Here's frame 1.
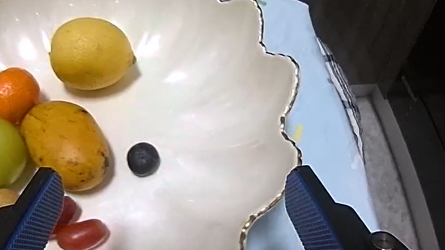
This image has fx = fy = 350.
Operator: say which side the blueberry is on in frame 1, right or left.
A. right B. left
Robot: B.
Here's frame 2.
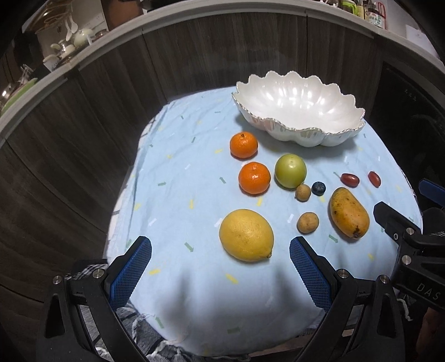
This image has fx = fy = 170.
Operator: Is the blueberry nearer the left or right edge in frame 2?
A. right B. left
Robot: A.
